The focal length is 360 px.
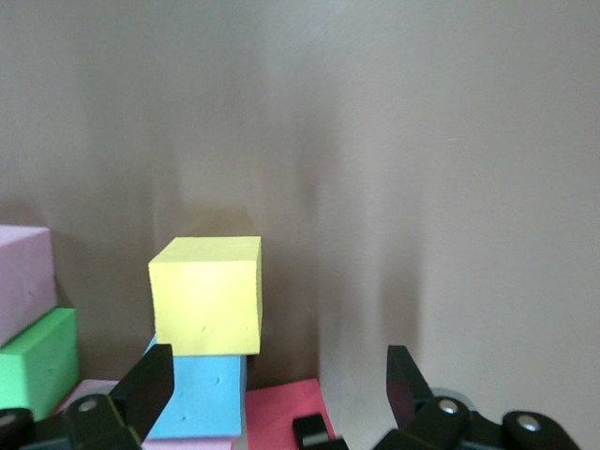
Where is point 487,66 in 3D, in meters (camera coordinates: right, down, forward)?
(0.127, -0.113, 0.249)

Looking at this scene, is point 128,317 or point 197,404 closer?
point 197,404

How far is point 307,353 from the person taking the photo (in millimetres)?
290

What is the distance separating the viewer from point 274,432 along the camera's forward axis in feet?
0.805

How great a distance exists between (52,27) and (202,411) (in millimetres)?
258

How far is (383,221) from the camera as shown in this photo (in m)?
0.270

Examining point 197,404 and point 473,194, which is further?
point 473,194

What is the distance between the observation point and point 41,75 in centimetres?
23.2

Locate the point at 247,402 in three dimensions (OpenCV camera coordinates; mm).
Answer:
(-42, 131, 273)

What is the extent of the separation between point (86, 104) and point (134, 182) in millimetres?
58

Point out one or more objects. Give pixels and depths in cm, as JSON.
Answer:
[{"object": "yellow cube", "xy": [206, 295], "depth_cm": 20.8}]

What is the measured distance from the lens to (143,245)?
0.262 m

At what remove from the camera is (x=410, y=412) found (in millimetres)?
116

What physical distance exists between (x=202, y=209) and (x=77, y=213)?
8.7cm

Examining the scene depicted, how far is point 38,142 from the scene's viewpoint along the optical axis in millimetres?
241

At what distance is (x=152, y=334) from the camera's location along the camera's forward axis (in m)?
0.278

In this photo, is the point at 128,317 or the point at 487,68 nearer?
the point at 487,68

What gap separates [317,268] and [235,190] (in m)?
0.083
